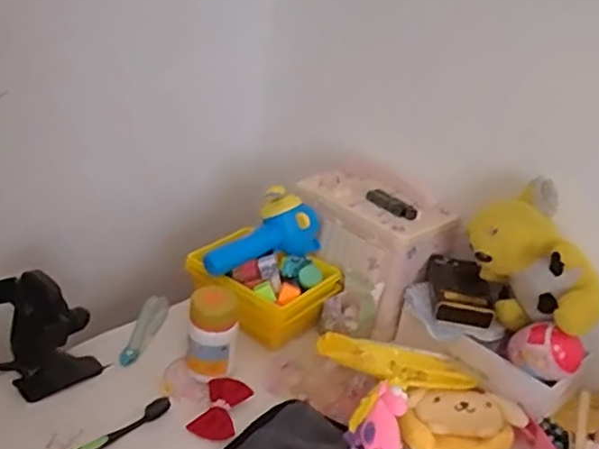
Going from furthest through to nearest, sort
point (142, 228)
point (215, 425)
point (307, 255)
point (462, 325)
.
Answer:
point (142, 228)
point (307, 255)
point (462, 325)
point (215, 425)

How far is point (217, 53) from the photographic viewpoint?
2.439 feet

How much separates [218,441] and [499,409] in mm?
268

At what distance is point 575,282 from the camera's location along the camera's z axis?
24.02 inches

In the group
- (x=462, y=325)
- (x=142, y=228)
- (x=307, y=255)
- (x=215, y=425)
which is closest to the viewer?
(x=215, y=425)

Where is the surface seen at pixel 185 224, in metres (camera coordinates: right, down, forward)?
(-0.170, -0.001, 0.926)

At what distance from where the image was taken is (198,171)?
0.88 metres

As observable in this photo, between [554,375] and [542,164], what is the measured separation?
258 millimetres

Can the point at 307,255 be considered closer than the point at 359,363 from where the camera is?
No

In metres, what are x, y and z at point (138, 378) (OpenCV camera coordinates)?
(-0.166, 0.159, 0.641)

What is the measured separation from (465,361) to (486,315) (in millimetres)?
58

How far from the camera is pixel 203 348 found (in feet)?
2.05

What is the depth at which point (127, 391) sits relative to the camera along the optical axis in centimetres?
62.7

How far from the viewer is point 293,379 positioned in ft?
2.16

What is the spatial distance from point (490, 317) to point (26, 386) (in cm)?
47.3

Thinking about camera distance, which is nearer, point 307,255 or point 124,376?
point 124,376

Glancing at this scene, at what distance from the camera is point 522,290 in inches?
25.33

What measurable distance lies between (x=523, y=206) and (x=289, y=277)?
0.26 m

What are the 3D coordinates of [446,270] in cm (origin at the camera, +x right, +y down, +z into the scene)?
(16.5, 5.2, 71.6)

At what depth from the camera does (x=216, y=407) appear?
0.60m

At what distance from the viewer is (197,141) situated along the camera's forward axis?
85.4 cm

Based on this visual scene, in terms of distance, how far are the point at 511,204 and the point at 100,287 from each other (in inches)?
23.61
